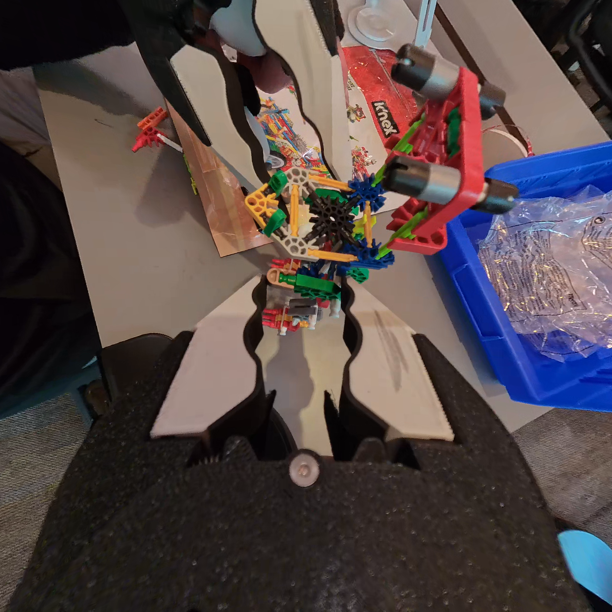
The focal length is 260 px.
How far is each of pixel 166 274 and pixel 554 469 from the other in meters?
1.494

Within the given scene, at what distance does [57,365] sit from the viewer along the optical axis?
0.352 m

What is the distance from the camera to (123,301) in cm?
25.0

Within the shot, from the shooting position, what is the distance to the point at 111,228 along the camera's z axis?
265mm

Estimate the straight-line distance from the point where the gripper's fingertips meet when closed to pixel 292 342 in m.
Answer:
0.124

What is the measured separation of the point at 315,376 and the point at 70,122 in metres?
0.388

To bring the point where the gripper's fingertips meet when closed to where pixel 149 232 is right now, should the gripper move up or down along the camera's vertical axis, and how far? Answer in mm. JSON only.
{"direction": "up", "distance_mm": 63}

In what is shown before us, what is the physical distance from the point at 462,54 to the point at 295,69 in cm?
47.8

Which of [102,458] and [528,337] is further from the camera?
[528,337]

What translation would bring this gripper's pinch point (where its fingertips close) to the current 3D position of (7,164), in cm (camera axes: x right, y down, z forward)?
(-35.0, -15.0, 14.8)

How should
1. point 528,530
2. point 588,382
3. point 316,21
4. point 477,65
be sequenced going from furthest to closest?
point 477,65 > point 588,382 > point 316,21 > point 528,530

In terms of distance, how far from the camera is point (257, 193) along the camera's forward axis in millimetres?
113

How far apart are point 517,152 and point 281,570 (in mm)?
372

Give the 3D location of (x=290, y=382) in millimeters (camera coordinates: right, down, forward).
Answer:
(-15, 76, 254)

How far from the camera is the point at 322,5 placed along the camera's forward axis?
0.111m

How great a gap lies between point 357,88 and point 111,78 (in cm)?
30.6

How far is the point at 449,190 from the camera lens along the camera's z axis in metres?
0.071

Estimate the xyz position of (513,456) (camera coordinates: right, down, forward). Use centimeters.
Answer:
(4.7, 3.4, 5.8)

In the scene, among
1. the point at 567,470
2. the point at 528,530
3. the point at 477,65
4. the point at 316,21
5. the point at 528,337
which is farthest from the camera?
the point at 567,470

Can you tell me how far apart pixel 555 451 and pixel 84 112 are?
64.83 inches

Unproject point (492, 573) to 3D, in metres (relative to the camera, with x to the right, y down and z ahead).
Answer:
(0.029, 0.041, 0.039)

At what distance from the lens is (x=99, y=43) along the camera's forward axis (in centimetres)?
24.1

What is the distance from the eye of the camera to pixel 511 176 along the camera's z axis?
24.2 centimetres

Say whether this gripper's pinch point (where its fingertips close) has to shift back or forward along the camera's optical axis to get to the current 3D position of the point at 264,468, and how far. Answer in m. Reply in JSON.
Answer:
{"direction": "back", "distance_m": 0.101}

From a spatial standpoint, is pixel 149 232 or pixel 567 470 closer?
pixel 149 232

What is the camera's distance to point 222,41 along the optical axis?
149 millimetres

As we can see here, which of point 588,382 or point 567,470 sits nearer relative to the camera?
point 588,382
